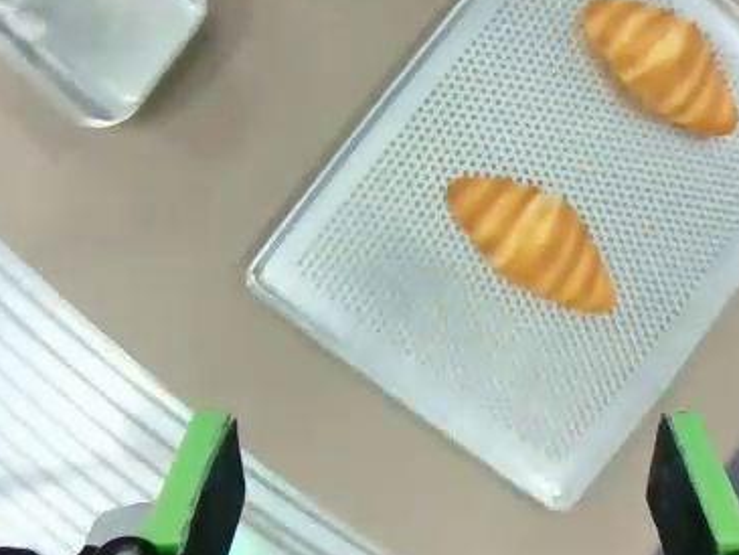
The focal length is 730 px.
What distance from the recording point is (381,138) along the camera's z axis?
0.532 m

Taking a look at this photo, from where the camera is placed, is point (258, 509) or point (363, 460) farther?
point (258, 509)

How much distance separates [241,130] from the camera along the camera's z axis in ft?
1.759

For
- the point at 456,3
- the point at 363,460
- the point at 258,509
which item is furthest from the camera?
the point at 258,509

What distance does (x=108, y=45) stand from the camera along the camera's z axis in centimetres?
53.2

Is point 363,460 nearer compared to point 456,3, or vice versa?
point 456,3

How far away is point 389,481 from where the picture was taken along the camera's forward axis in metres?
0.557

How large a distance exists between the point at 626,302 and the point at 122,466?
0.511 metres

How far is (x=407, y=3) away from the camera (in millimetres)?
523

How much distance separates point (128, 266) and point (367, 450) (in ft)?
0.758

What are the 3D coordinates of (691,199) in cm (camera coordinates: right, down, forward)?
(24.9, -5.8, 52.7)

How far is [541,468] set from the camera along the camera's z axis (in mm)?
550

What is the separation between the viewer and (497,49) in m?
0.523

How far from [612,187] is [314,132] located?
8.97 inches

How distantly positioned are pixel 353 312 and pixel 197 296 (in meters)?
0.119

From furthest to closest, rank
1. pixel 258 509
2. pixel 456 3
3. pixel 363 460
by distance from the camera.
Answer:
pixel 258 509
pixel 363 460
pixel 456 3

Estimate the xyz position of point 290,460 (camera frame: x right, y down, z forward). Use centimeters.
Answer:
(-6.3, 14.2, 55.7)

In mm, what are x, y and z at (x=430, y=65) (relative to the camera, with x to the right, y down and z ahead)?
(44, -156, 526)

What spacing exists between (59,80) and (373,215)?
27.0 cm

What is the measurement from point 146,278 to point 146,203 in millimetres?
57

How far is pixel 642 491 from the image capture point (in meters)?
0.553

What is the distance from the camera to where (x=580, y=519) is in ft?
1.826

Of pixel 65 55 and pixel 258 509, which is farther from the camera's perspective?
pixel 258 509
